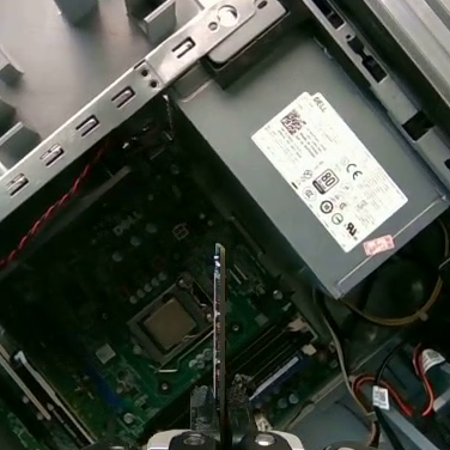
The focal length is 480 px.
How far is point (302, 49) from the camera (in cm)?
24.2
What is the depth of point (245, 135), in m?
0.243
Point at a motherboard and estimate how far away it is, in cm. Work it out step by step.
Location: (104, 311)
Opposite edges: (23, 445), (257, 247)
Span in the image = sqrt((257 - 23)^2 + (445 - 247)^2) = 307 px
True span: about 24.8 cm
Depth = focal length * true span / span in the image = 480 * 24.8 / 307 = 38.8 cm
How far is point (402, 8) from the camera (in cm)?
40.0
